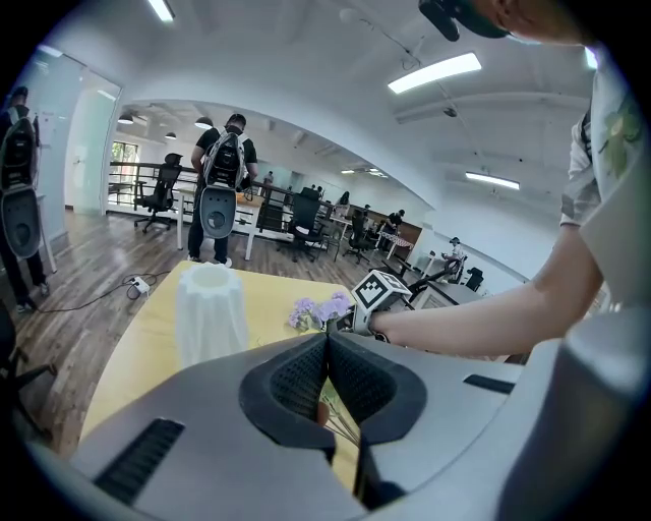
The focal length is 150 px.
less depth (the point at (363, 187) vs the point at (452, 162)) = the point at (452, 162)
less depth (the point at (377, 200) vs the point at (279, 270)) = the point at (279, 270)
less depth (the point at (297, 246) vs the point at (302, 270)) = the point at (302, 270)
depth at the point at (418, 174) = 3.96 metres
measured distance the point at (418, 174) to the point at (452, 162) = 1.10 metres
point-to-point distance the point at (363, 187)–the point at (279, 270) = 5.14 metres
